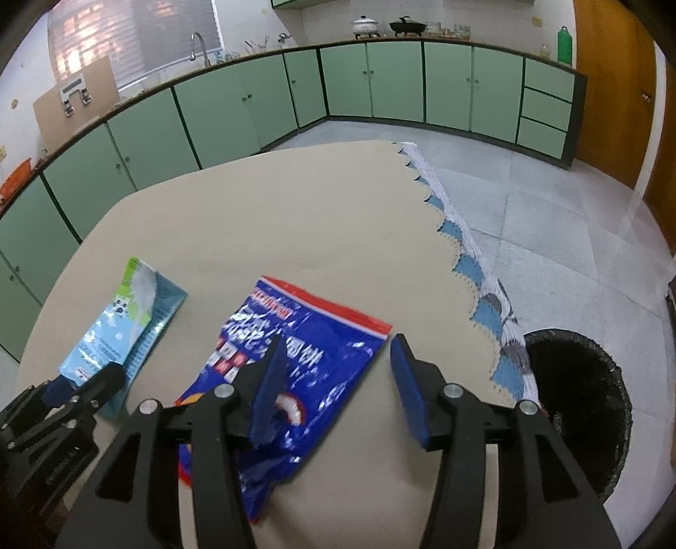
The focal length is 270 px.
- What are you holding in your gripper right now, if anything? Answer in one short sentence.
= I don't appear to be holding anything, as the jaws are open with nothing gripped between them.
- Pick the farther one: the blue biscuit bag near 304,339 or the surface at 472,187.
= surface at 472,187
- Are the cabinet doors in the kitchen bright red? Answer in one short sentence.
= No, the cabinet doors are pale green.
- Hey, which is nearer the camera, the surface at 492,120 or the surface at 362,413?
= surface at 362,413
- The surface at 462,158 vs the surface at 391,483, which is nearer the lens?
= surface at 391,483
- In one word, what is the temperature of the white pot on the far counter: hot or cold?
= Unknown
- Camera distance of the surface at 528,409 (centimeters)? Digits only.
= 6.1
